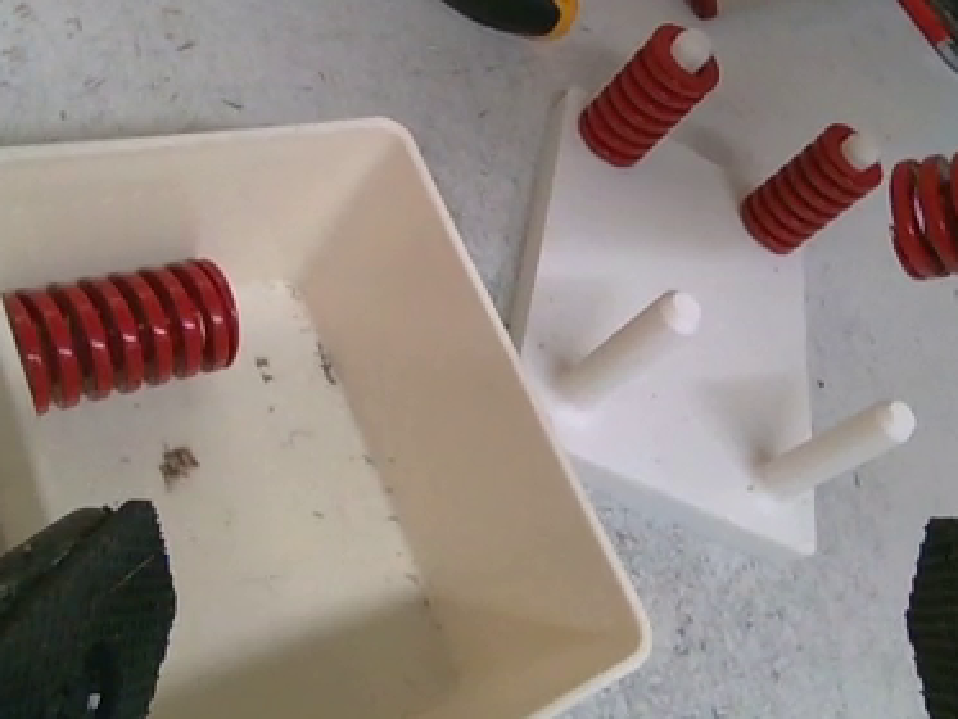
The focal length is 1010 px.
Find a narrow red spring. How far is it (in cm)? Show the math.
Position in the image: (833, 173)
Opposite edges: (757, 238), (870, 141)
Span in pixels = sqrt((870 - 757)^2 + (238 - 141)^2) = 149 px
True span ≈ 5.9 cm
Depth = focal length * true span / span in pixels = 1010 * 5.9 / 149 = 40.0 cm
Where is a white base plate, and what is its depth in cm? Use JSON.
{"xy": [679, 437], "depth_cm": 33.3}
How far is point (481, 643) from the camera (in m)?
0.257
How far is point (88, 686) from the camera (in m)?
0.081
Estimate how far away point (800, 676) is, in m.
0.325
